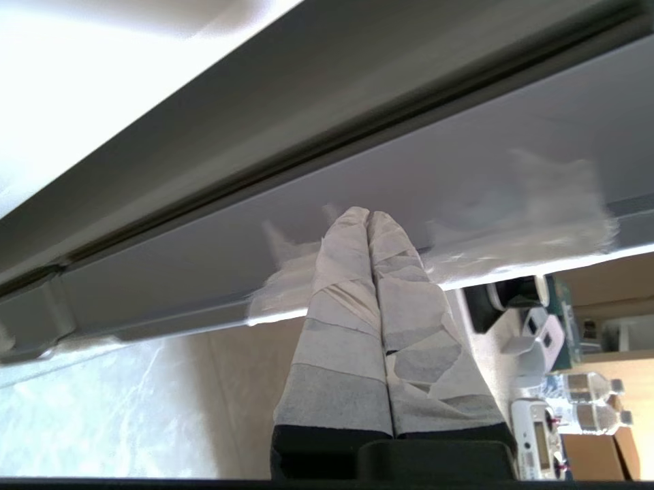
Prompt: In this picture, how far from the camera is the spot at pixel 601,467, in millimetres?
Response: About 1036 millimetres.

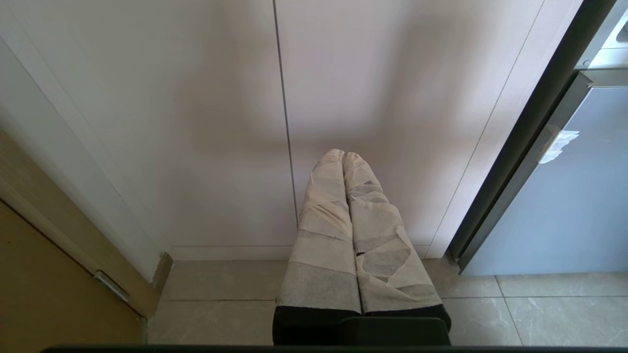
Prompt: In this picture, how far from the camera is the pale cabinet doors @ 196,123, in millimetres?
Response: About 710 millimetres.

